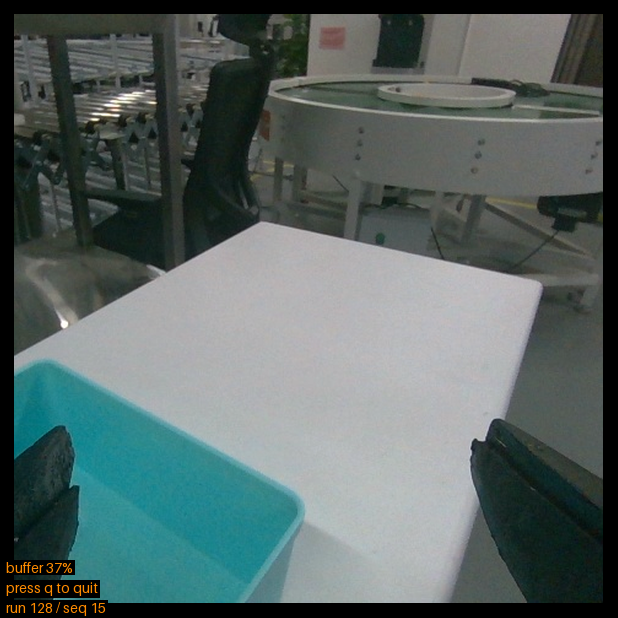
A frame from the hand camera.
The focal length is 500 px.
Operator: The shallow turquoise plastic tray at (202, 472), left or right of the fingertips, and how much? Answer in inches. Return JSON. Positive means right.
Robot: {"right_in": -1.2}
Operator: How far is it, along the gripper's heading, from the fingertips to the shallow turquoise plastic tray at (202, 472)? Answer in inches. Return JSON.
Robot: {"estimate_in": 5.6}
